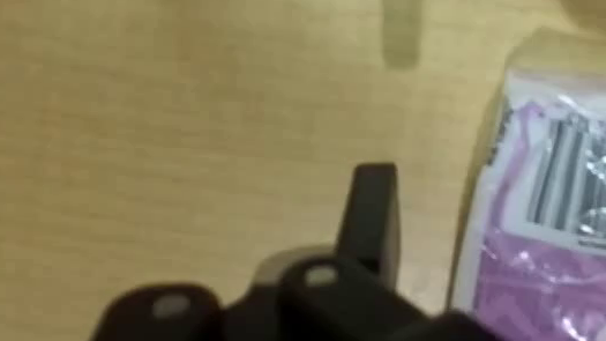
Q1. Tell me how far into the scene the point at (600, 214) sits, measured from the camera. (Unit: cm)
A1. Approx. 17.3 centimetres

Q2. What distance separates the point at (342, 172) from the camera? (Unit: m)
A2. Approx. 0.202 metres

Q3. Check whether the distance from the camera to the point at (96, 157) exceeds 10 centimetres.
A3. Yes

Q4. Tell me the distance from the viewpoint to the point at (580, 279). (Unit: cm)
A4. Approx. 17.8 centimetres

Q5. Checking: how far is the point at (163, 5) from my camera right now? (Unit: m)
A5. Approx. 0.196 metres

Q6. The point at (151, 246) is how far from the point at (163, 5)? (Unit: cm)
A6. Approx. 5.8 centimetres

